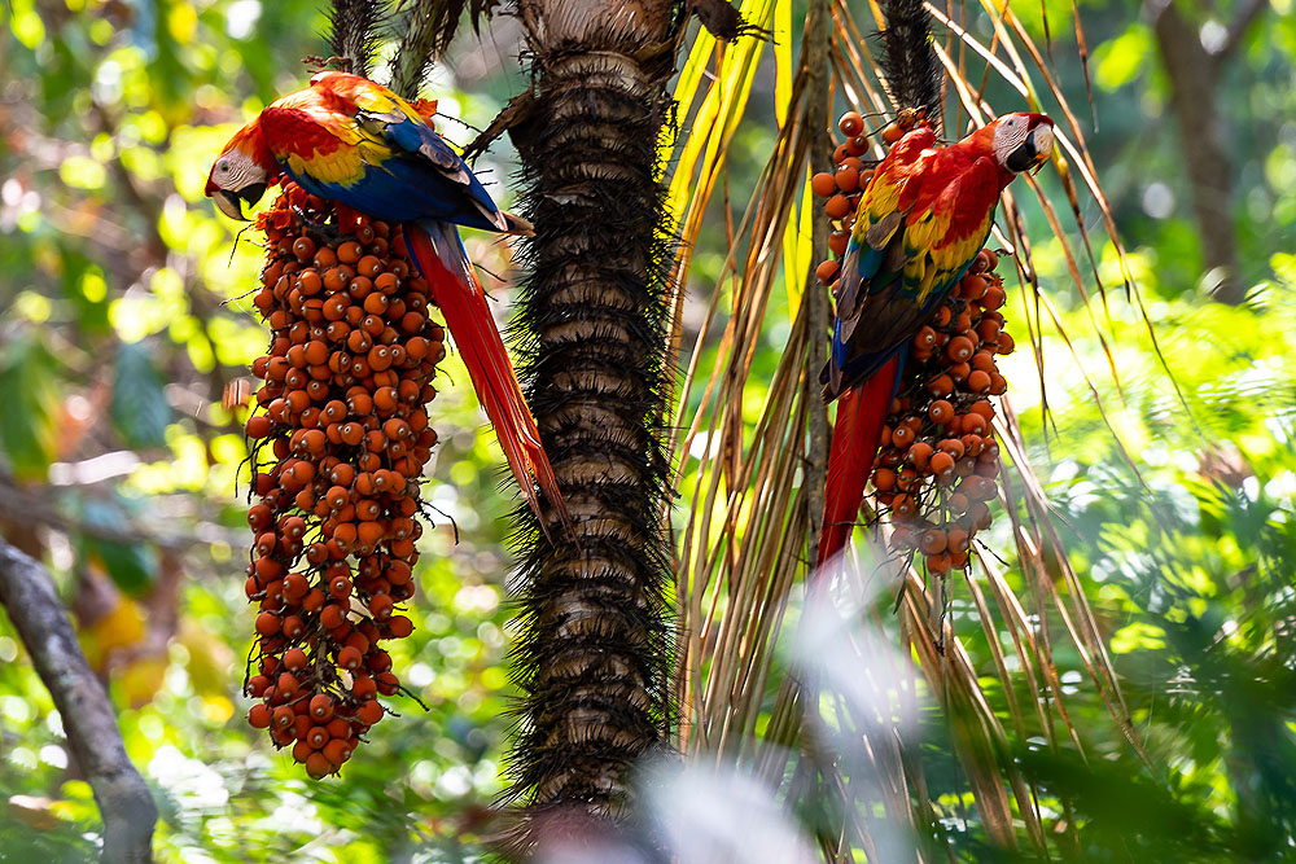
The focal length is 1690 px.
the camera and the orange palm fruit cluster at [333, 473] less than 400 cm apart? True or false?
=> True.
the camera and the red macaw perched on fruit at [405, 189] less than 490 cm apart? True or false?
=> True.
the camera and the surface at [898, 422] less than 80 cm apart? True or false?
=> False.
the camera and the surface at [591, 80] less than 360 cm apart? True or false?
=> True.
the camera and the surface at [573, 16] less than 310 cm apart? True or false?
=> True.
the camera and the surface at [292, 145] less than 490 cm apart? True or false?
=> True.
